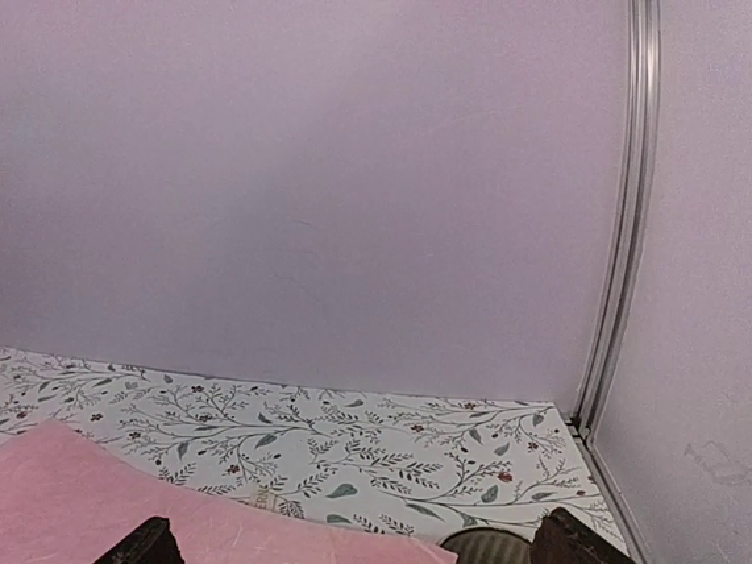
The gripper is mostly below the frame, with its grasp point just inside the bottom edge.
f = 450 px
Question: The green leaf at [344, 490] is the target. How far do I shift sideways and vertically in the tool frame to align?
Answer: 7 millimetres left, 249 millimetres down

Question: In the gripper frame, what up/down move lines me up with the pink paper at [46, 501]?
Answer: 230 millimetres down

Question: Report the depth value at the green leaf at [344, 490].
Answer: About 419 millimetres

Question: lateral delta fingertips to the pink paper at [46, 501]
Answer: 304 millimetres left

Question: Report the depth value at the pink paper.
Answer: About 349 millimetres

